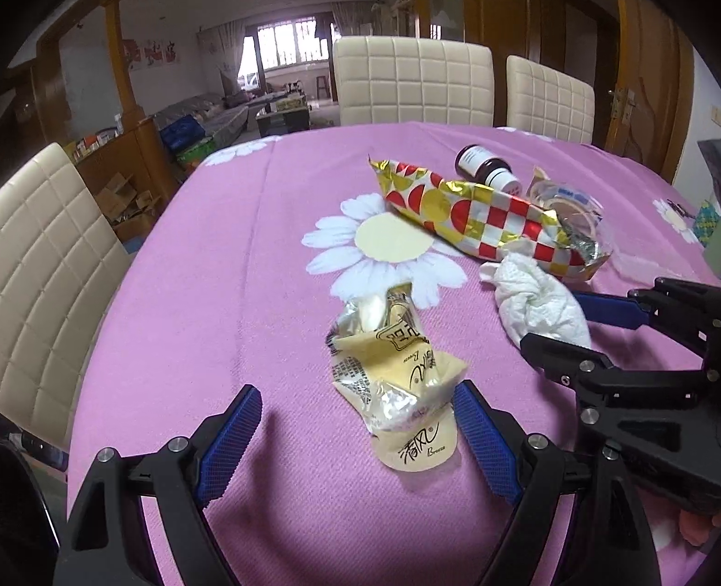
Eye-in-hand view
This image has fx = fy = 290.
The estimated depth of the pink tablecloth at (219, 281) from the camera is 192 millimetres.
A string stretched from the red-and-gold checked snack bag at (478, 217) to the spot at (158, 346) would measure 232 millimetres.
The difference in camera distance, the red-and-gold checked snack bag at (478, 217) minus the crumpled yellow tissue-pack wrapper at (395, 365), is 56 millimetres.
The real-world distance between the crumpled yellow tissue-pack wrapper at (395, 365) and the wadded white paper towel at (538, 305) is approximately 88 millimetres.
